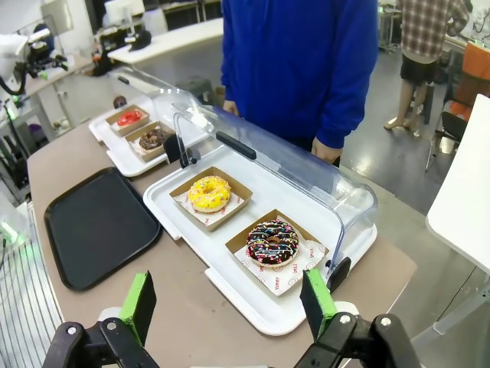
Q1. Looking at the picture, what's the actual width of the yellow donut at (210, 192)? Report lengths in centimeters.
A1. About 9.3 centimeters.

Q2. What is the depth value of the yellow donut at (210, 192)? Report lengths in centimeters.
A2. About 60.7 centimeters.

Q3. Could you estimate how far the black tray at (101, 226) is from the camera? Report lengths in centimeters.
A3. About 59.2 centimeters.

